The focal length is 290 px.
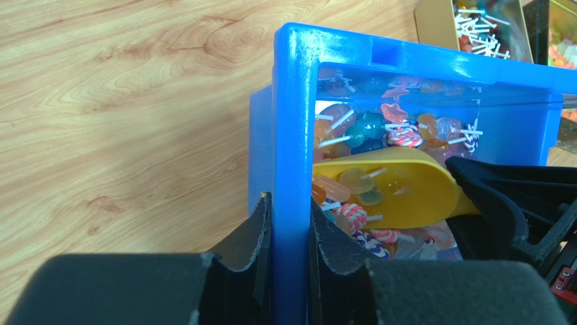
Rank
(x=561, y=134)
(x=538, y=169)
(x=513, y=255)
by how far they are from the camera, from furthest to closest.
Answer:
(x=561, y=134), (x=538, y=169), (x=513, y=255)

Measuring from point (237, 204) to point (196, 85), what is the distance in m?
0.112

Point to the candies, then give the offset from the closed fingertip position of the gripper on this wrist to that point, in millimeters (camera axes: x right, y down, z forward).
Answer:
(379, 129), offset (64, -45, 64)

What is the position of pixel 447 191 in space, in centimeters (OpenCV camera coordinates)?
(10.4, 1.8, 19.5)

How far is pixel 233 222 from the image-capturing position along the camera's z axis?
0.256 meters

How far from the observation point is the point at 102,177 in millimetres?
229

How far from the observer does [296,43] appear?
96 mm

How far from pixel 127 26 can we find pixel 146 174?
5.05 inches

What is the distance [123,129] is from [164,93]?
0.045m

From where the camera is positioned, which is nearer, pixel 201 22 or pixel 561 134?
pixel 201 22

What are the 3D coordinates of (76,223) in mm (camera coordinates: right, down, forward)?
(-163, 44, 219)

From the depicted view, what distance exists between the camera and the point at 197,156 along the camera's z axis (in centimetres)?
25.4

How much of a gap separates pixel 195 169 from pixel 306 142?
17.6 cm

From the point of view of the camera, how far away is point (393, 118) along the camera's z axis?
21.4cm

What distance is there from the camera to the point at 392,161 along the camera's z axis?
18.8 centimetres

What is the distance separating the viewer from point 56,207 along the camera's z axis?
0.216 m

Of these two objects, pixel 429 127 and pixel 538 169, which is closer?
pixel 538 169

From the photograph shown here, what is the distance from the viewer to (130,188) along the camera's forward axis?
0.767 ft
